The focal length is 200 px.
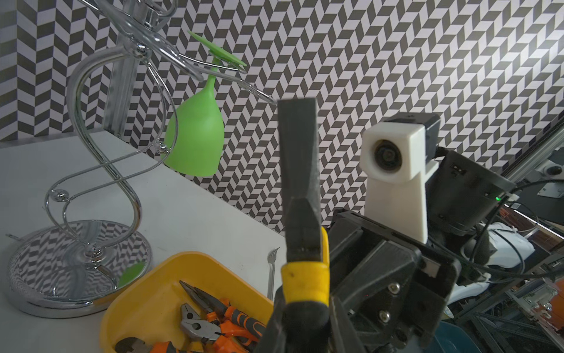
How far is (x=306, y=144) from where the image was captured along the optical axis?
70 mm

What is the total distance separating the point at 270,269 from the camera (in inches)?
19.53

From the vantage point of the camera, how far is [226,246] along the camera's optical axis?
472 millimetres

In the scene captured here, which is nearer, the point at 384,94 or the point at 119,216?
the point at 119,216

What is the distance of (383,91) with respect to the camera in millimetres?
528

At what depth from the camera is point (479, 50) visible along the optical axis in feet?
1.578

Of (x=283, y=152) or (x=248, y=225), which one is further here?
(x=248, y=225)

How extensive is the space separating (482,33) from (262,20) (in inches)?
20.40

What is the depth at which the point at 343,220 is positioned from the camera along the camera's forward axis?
15.7 centimetres

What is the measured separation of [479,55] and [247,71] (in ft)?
1.900

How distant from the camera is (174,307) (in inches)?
12.52

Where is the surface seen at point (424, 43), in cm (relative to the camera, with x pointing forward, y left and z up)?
(47.9, -30.6, 33.1)

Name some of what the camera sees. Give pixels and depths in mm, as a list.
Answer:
- small fork (272, 268): 499 mm

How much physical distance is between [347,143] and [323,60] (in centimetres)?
21.9

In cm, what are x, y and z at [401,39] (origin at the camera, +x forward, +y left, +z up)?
(47.8, -24.9, 33.8)

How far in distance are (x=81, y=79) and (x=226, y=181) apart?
47.0cm

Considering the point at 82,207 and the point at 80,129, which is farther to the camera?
the point at 82,207

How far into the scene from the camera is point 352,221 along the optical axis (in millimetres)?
155
